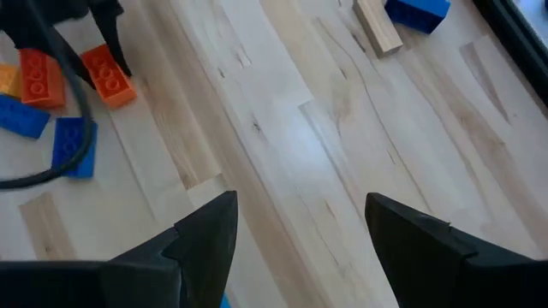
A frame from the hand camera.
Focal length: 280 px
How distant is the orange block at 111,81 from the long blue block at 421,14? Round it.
35 centimetres
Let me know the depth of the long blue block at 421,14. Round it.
30 centimetres
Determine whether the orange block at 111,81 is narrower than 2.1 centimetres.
no
